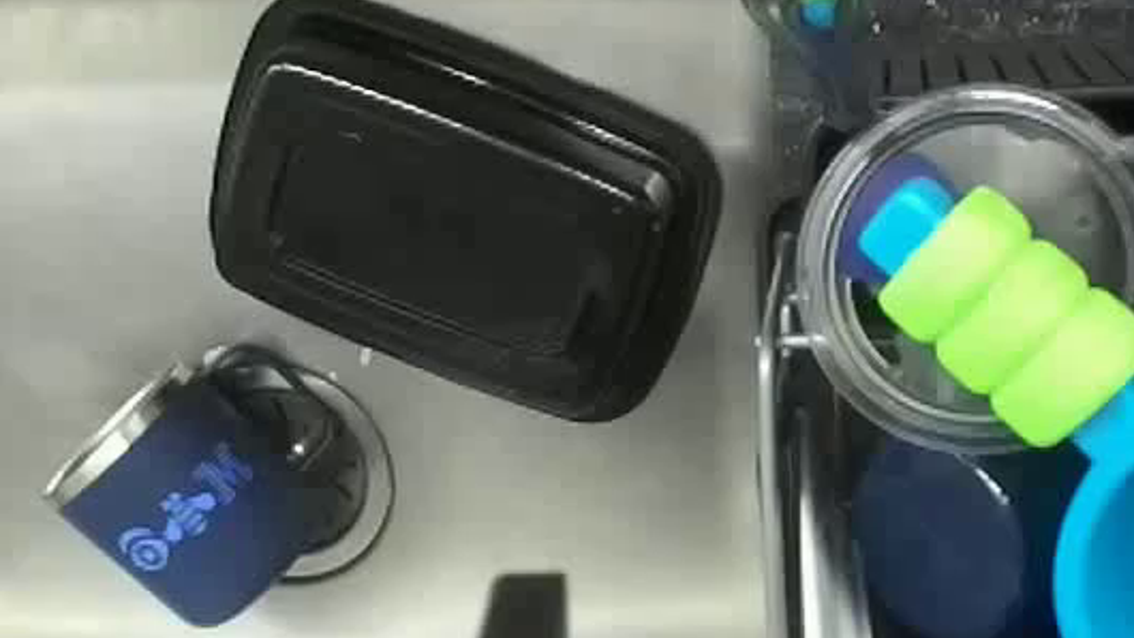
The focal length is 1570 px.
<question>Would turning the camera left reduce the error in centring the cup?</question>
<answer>yes</answer>
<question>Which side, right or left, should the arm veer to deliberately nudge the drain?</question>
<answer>left</answer>
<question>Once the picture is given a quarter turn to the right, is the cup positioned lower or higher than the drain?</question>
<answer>higher</answer>
